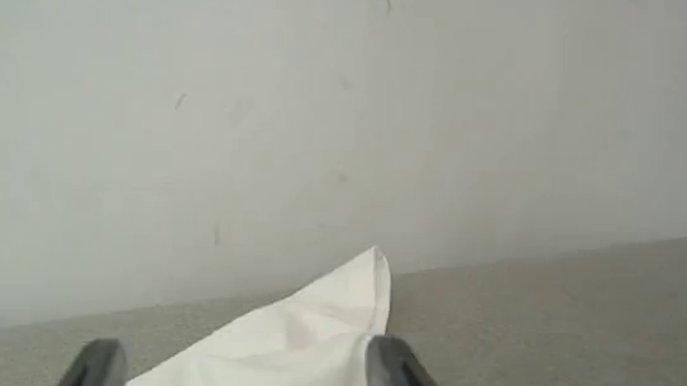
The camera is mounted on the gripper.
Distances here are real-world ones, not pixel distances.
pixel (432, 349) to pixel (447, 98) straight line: 27.8 cm.
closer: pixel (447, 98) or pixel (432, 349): Pixel (432, 349).
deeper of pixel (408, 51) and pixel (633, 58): Pixel (633, 58).
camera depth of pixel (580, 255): 55.7 cm.
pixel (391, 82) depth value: 57.1 cm.
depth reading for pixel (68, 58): 47.0 cm.
